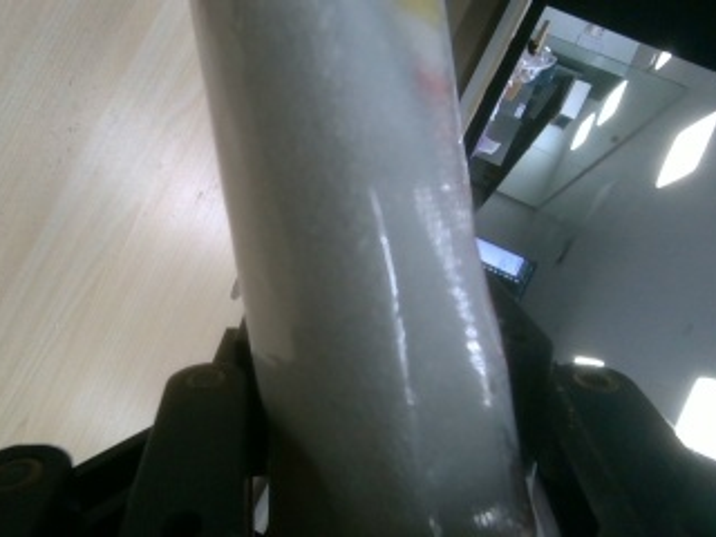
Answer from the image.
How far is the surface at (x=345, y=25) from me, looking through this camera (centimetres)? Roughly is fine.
around 7 centimetres
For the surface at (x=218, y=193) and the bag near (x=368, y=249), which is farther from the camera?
the surface at (x=218, y=193)
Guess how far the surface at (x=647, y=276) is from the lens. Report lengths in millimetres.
around 3618 millimetres
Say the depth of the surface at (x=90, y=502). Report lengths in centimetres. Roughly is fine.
around 6 centimetres
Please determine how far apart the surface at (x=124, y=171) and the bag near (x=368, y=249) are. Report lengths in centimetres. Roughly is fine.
around 24 centimetres
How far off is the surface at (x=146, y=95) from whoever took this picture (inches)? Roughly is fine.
around 10 inches
